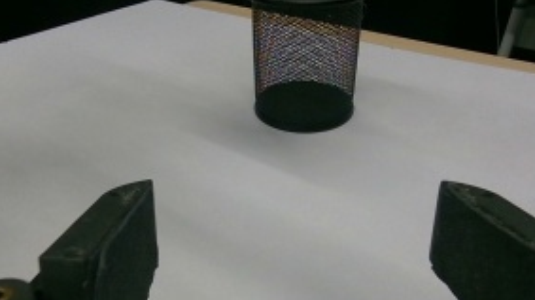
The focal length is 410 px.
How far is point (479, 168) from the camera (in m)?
0.276
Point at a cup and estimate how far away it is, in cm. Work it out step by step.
Location: (307, 48)
Opposite edges: (254, 52), (358, 52)
Size in pixels = 358 - 254 = 104 px
True size ≈ 7.5 cm
Depth = focal length * true size / size in pixels = 410 * 7.5 / 104 = 29.6 cm
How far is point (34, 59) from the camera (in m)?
0.460
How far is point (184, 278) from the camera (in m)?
0.213
